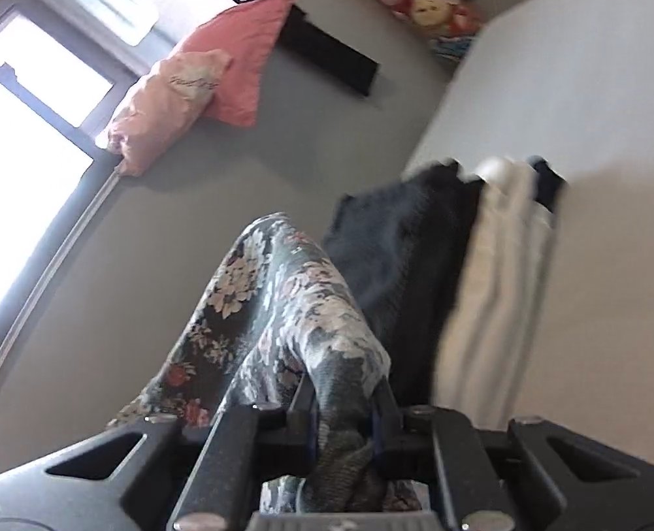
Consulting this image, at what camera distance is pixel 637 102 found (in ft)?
1.543

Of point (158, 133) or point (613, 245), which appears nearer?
point (613, 245)

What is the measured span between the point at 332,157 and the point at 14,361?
1222 mm

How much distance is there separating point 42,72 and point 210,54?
1845 mm

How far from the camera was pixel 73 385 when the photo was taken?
3.985 feet

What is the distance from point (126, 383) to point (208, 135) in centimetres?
78.7

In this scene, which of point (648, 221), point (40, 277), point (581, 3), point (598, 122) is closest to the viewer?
point (648, 221)

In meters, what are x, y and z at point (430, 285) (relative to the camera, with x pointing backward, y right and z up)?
(-0.409, 0.088, -0.017)

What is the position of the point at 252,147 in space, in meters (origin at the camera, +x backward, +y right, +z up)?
(-1.532, -0.241, 0.378)

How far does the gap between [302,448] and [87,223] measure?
1.369 meters

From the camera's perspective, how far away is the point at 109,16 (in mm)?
2310

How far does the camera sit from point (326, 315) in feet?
0.458

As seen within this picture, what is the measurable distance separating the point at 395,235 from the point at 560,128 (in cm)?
31.1

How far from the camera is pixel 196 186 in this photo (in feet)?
4.714

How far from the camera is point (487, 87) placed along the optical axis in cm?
80.7

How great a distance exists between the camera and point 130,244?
1.328 m

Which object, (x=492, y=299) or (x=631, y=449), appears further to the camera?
(x=492, y=299)

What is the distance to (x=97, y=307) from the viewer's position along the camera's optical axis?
126.8 cm

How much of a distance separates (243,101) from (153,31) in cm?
167.7

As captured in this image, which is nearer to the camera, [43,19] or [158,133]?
[158,133]

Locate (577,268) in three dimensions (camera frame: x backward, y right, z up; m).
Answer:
(-0.430, 0.242, -0.002)

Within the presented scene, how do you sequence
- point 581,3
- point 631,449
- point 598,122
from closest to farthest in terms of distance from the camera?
point 631,449 → point 598,122 → point 581,3

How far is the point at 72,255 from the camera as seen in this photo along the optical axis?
4.088 ft
